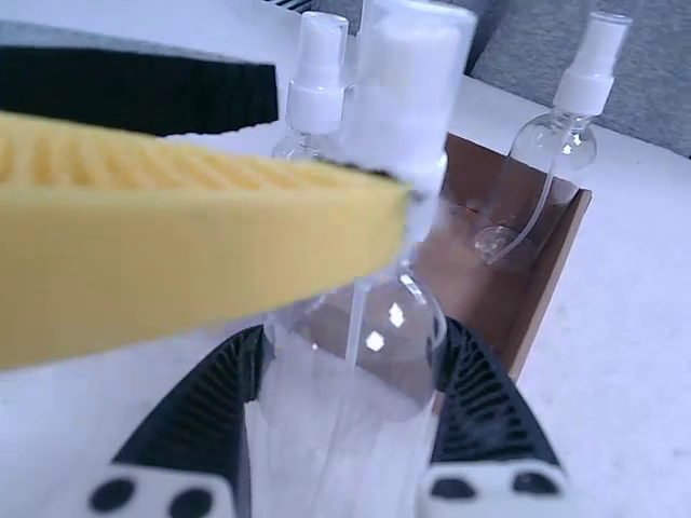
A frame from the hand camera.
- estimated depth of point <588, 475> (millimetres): 249
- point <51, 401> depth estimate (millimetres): 231
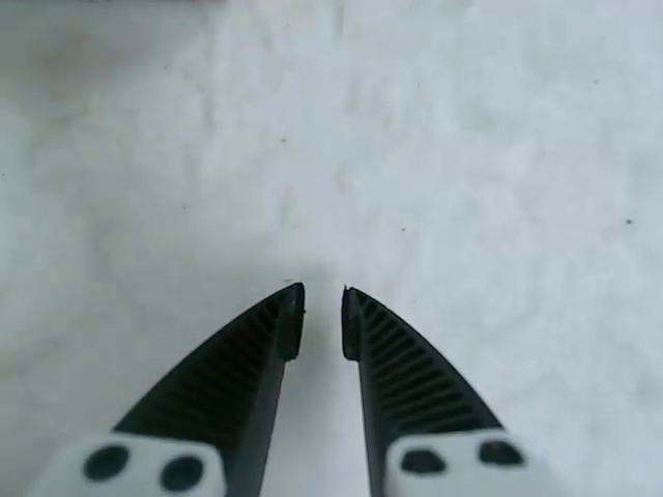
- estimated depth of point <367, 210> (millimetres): 162
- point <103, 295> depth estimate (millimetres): 154
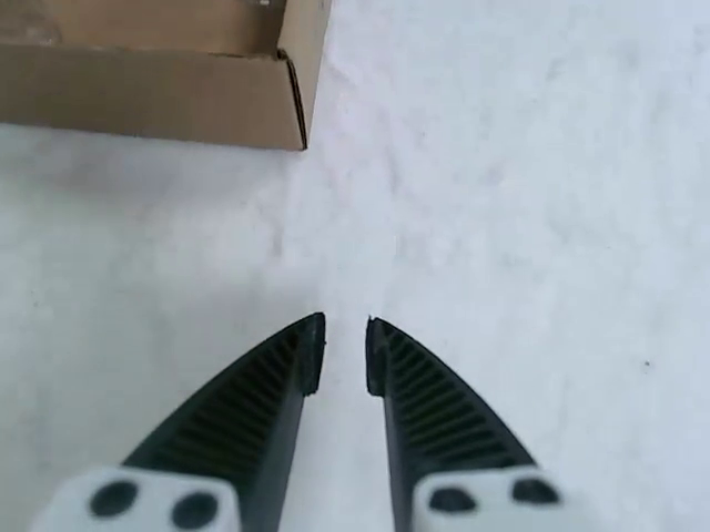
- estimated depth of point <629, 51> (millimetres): 226
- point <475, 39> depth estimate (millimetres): 228
